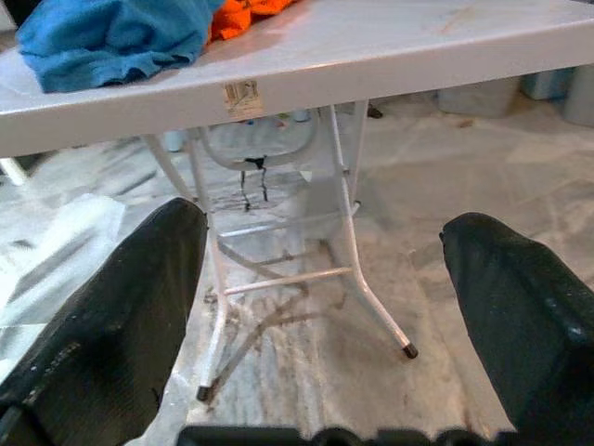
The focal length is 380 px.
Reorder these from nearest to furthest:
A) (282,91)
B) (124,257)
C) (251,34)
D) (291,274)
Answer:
(124,257) → (282,91) → (251,34) → (291,274)

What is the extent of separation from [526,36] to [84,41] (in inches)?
16.12

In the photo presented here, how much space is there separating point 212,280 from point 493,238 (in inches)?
42.31

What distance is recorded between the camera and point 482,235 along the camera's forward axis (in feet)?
0.282

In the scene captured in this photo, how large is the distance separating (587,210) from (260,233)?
1.000 meters

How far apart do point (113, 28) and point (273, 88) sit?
0.534ft

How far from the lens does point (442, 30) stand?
0.368m

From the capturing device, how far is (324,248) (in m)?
1.153

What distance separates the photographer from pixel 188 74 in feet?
1.156

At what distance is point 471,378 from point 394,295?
0.261 metres

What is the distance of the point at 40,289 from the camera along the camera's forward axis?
1.162m

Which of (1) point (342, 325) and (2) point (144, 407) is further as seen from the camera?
(1) point (342, 325)

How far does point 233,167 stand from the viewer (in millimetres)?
860

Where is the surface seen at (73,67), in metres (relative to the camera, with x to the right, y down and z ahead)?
(-0.202, -0.141, 0.344)

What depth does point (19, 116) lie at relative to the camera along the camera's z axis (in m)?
0.329

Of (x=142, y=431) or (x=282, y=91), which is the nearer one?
(x=142, y=431)

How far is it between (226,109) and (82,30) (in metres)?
0.159

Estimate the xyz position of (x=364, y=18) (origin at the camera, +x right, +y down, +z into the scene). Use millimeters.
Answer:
(81, -240, 444)

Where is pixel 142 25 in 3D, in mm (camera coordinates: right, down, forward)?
(-141, -181, 347)

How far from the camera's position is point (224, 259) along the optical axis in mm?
1166

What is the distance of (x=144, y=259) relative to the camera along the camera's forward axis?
0.069m

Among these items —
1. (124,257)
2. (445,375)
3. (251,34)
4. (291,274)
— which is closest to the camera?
(124,257)

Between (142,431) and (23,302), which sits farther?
(23,302)
